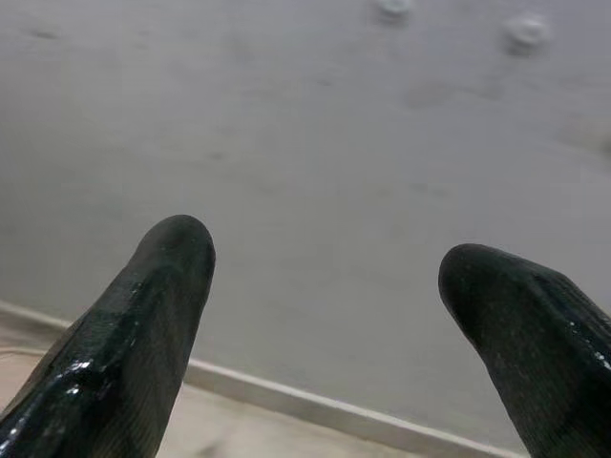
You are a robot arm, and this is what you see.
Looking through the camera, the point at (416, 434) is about 876 millimeters away.
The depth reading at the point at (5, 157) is 834 millimeters.
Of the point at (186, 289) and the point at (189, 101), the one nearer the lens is the point at (186, 289).
